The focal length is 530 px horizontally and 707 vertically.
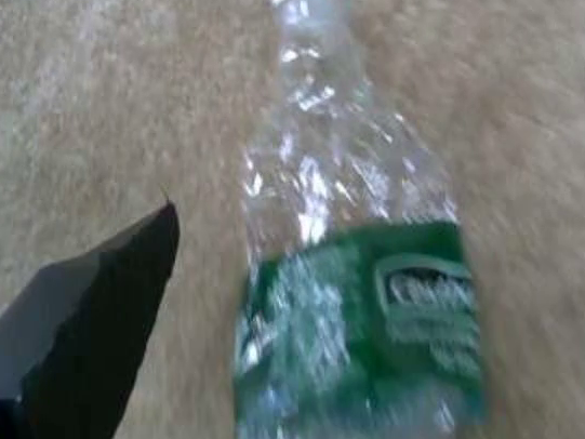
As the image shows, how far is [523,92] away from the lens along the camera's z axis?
0.743 ft

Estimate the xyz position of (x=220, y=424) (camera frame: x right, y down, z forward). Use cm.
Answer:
(-2.8, 6.1, 21.0)

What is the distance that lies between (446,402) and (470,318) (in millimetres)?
25

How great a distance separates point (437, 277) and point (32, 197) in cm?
20.4

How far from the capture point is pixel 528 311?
0.193 meters

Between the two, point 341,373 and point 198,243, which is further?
point 198,243

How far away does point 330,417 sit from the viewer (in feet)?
0.583

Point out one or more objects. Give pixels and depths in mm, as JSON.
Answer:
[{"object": "green-labelled bottle", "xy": [361, 303], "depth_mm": 184}]

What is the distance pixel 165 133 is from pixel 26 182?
2.95 inches

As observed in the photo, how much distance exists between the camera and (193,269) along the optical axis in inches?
9.35

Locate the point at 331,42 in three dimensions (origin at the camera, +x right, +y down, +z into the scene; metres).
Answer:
(0.019, -0.062, 0.243)

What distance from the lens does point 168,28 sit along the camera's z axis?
0.973ft

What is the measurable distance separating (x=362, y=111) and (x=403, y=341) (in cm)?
8.7

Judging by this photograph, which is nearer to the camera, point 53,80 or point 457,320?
point 457,320

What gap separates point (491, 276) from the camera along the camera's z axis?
0.660 ft

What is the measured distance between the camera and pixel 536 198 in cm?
20.8

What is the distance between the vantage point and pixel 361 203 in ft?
0.688
